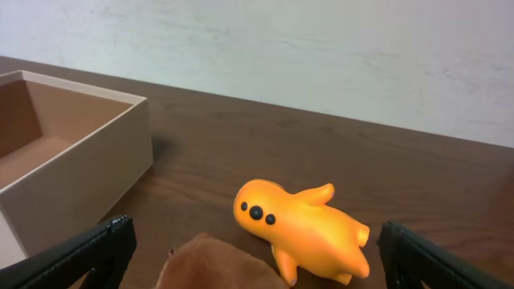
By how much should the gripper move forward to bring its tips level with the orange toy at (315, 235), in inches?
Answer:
4.3 in more.
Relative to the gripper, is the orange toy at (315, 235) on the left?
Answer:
No
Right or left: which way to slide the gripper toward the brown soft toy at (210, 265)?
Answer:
That's left.
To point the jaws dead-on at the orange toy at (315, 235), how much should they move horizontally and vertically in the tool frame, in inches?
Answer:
Move the gripper 2.1 in right and 4.1 in down.
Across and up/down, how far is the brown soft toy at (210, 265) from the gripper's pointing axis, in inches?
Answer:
Move 1.3 in left and 3.6 in down.
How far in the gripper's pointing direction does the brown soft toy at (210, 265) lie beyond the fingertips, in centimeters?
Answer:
Around 6.6 cm forward.
